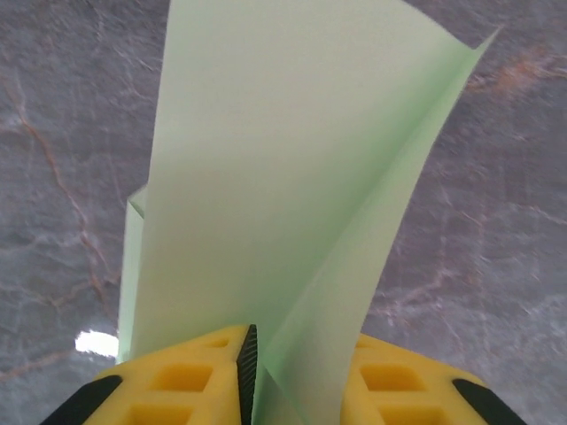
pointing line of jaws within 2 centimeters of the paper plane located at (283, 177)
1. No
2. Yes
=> 1.
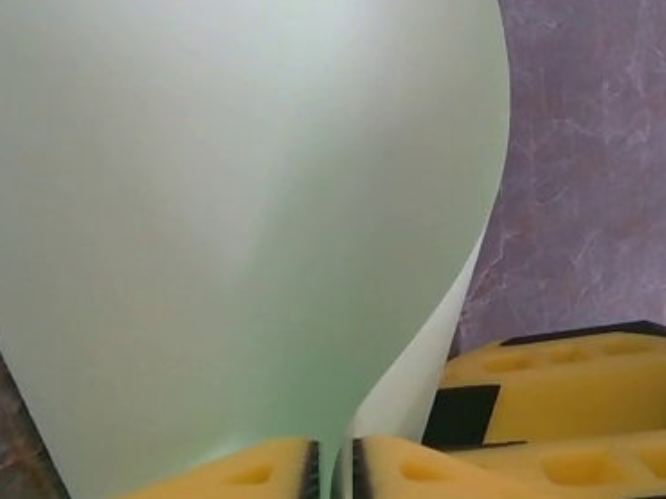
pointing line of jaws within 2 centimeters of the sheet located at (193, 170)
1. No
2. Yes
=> 1.
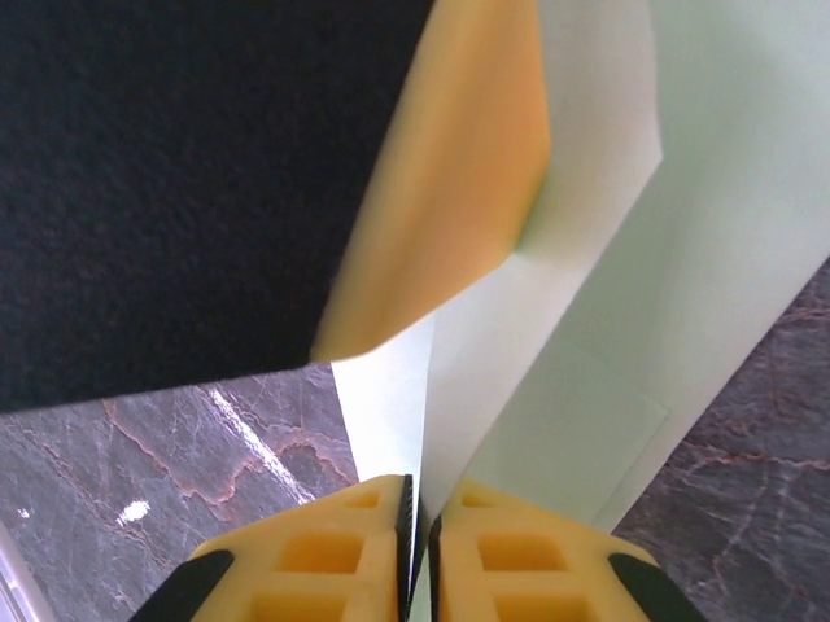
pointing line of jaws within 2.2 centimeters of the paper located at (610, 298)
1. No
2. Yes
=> 1.
